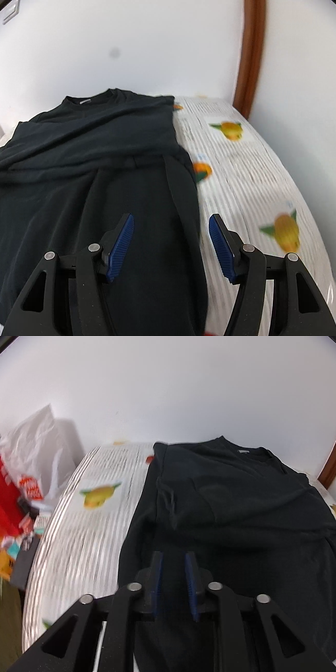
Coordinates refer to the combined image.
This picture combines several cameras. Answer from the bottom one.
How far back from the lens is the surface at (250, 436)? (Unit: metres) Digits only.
0.404
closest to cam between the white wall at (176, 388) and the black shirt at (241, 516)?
black shirt
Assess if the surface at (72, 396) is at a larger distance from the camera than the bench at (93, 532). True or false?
true
